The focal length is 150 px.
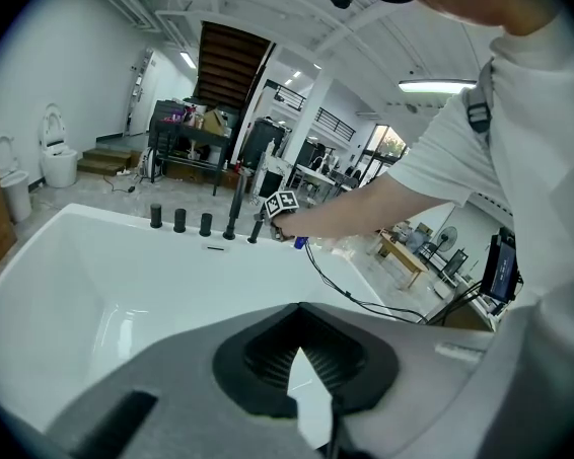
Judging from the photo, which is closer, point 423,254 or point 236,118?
point 236,118

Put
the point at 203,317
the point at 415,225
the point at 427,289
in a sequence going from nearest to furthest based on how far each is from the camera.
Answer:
1. the point at 203,317
2. the point at 427,289
3. the point at 415,225

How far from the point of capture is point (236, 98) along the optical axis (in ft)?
10.21

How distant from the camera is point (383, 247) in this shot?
2.83 m

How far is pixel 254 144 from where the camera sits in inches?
99.22

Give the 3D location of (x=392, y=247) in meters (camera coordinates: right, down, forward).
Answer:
(1.726, 0.299, 2.189)

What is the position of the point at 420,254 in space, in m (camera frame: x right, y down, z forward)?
(4.590, 0.879, 4.233)

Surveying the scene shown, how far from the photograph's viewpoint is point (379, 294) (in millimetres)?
1720

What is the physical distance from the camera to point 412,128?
2.63 m

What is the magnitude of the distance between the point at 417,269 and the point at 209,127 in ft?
12.43

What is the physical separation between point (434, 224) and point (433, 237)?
469mm

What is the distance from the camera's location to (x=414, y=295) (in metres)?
1.99

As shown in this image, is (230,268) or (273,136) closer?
(230,268)

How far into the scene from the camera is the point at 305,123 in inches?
92.22

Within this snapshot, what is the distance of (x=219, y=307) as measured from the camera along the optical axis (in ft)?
1.28

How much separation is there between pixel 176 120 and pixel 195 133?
538mm

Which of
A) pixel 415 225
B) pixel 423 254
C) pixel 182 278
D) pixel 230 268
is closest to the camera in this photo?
pixel 182 278

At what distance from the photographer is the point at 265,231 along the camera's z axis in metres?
1.93

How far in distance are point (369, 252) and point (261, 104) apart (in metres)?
4.04

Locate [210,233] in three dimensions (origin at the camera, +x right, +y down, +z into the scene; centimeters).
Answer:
(-31.3, 1.6, 59.3)

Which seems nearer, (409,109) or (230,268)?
(230,268)

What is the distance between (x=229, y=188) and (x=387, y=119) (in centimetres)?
371.7

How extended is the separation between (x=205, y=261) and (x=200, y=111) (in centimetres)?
346.1
